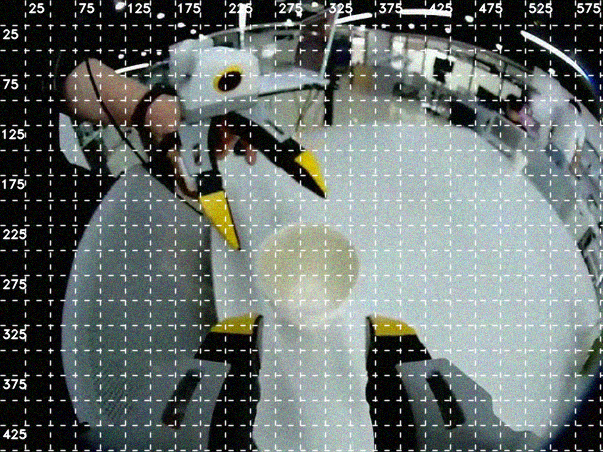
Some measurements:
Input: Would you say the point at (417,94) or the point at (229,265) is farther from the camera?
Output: The point at (417,94)
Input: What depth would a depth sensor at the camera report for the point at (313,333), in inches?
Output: ~8.0in
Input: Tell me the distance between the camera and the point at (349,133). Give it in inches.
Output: ~21.0in
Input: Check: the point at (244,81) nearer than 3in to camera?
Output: No
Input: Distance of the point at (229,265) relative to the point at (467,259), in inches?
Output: ~14.6in
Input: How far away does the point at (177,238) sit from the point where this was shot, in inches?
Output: ~9.2in
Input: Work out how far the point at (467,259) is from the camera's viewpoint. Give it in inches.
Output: ~10.0in
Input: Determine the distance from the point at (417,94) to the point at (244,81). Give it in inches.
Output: ~208.9in
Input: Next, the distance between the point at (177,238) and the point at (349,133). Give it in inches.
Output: ~20.3in
